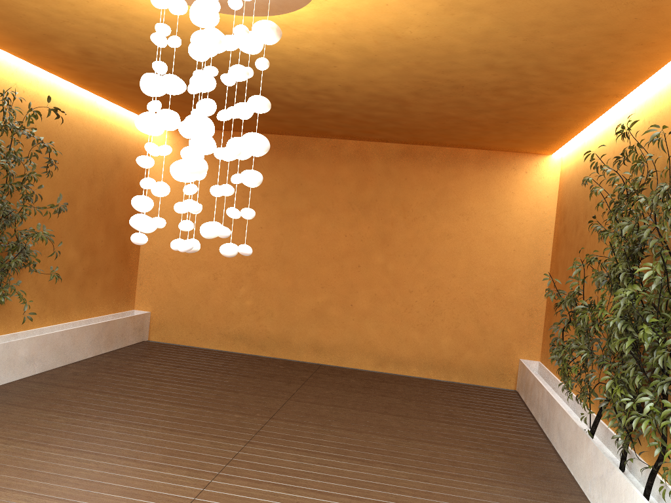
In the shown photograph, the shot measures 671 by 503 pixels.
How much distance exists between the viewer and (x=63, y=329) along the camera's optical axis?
6.57m

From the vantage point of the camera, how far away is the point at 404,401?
6.19 m

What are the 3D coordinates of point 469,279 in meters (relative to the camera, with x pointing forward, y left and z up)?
(7.45, -1.72, -0.37)

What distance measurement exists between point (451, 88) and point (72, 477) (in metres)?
3.99

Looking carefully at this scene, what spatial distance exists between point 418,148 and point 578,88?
3170 millimetres

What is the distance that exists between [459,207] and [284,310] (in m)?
2.68

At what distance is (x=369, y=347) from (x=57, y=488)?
473 cm

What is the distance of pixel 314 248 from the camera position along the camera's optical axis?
306 inches

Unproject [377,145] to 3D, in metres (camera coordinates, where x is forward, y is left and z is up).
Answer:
(7.64, -0.55, 1.39)

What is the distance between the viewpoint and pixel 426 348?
7.54 m

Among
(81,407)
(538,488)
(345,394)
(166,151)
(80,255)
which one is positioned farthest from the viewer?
(80,255)

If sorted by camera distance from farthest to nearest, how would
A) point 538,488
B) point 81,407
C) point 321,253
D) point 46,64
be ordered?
point 321,253
point 46,64
point 81,407
point 538,488

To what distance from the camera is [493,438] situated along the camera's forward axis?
5.23 metres

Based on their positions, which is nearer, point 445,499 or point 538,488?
point 445,499

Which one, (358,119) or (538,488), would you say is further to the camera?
(358,119)

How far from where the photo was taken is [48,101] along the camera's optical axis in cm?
536

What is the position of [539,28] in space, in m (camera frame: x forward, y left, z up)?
(3.44, -1.21, 1.32)

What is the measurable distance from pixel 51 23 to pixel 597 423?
5.01m

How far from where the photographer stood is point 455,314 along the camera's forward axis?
7.48 metres

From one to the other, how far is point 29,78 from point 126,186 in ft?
7.11

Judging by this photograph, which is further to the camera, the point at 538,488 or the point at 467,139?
the point at 467,139

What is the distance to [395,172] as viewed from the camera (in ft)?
25.0

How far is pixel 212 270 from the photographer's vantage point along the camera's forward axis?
7991 mm
